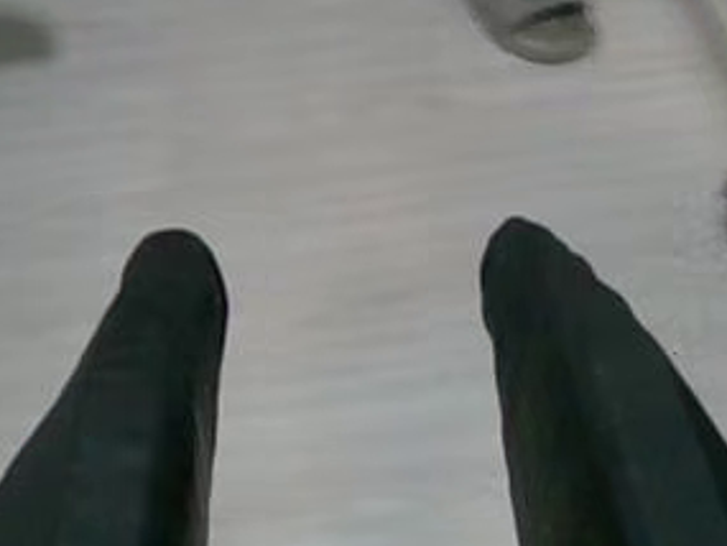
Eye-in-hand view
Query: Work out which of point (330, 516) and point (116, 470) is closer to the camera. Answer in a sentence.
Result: In the comparison between point (330, 516) and point (116, 470), the closer to the camera is point (116, 470).
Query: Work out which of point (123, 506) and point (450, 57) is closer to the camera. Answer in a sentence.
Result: In the comparison between point (123, 506) and point (450, 57), the closer to the camera is point (123, 506).
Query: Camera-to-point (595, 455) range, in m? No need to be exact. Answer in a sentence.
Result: The camera sees point (595, 455) at a depth of 0.07 meters.
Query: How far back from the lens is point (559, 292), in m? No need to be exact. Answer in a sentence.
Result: The z-distance from the camera to point (559, 292) is 0.09 meters.
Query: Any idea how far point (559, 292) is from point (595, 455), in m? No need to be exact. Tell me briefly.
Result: Straight-line distance, point (559, 292) to point (595, 455): 0.02 meters.
